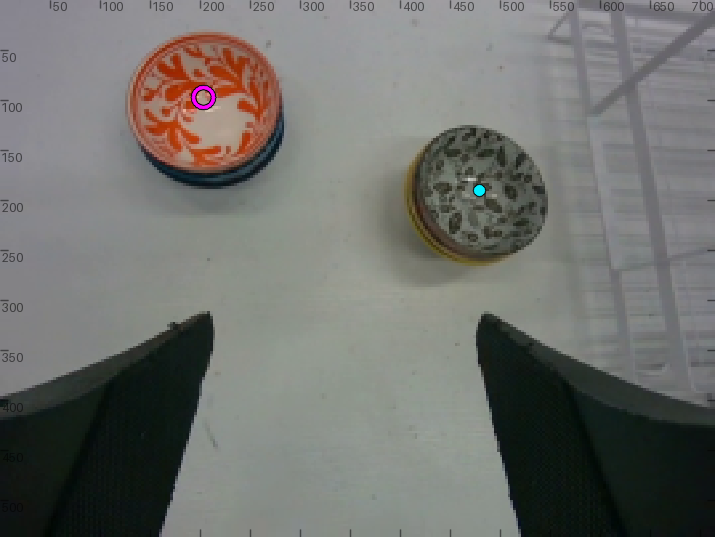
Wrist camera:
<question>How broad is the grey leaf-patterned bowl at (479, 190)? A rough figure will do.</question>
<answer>About 0.12 m, judging by the image.</answer>
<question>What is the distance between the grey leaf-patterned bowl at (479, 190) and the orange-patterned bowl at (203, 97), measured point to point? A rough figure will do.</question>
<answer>About 0.26 m, straight-line.</answer>
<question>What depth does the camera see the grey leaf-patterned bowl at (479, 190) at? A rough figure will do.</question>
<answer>The camera is 0.41 m from the grey leaf-patterned bowl at (479, 190).</answer>
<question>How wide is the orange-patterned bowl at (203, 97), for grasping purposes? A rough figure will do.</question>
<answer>About 0.11 m, judging by the image.</answer>
